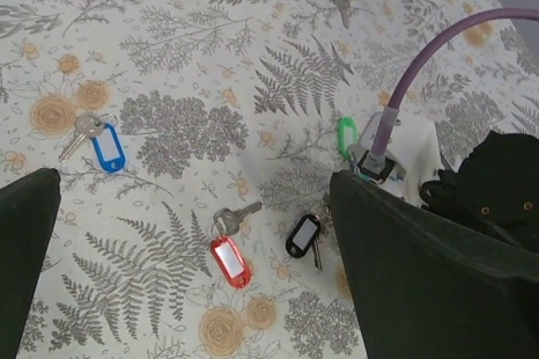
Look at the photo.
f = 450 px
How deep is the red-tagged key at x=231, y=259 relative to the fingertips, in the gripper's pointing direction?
Around 7.9 cm to go.
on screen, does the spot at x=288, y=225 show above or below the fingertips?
In the 2D image, the spot at x=288, y=225 is below the fingertips.
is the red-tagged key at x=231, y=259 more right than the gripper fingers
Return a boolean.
true
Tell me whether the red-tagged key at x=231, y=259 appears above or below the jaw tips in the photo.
The red-tagged key at x=231, y=259 appears below the jaw tips in the photo.
